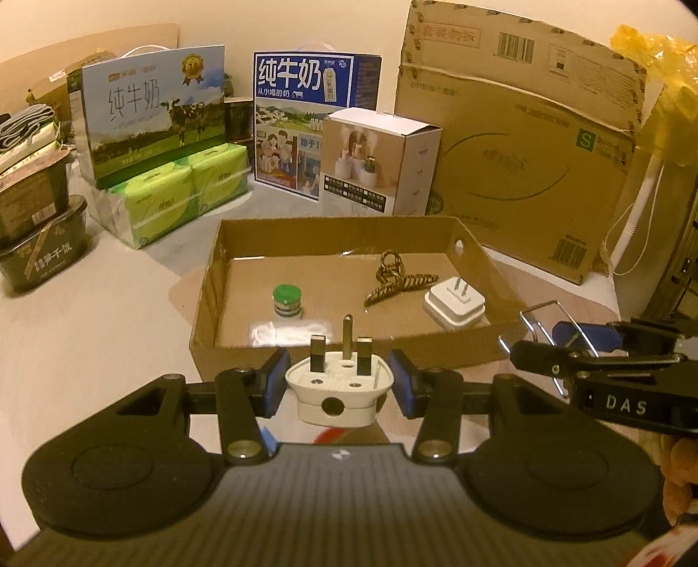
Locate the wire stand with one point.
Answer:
[577,324]

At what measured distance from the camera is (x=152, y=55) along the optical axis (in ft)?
1.150

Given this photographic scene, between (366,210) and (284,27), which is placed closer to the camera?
(366,210)

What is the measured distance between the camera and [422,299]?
40.1 cm

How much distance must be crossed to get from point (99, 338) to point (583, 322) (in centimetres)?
64.8

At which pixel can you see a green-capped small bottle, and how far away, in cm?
(287,301), 33.6 cm

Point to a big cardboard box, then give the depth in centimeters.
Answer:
[523,152], 40.7 centimeters

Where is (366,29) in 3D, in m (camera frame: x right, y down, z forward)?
(0.092, -0.877, 0.908)

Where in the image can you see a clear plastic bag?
(288, 331)

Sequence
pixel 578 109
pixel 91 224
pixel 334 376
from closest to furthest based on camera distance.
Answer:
pixel 334 376
pixel 578 109
pixel 91 224

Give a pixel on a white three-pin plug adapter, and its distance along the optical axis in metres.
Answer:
(338, 392), 0.118 metres

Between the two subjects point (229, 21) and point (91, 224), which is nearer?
point (91, 224)

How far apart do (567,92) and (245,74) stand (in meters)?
1.352

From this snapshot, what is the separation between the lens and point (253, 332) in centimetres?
30.5

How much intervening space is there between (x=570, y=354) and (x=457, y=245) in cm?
33.3

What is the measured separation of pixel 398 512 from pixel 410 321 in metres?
0.335

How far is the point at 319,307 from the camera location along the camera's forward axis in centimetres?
37.6

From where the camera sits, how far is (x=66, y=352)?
0.889 ft

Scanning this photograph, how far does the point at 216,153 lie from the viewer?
520 millimetres

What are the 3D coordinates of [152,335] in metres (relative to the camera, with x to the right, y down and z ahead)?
(-0.208, 0.066, 0.315)

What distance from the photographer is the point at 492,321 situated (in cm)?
36.9

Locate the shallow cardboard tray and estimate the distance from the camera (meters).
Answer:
(430,354), 0.288 meters

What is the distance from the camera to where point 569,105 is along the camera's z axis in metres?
0.330
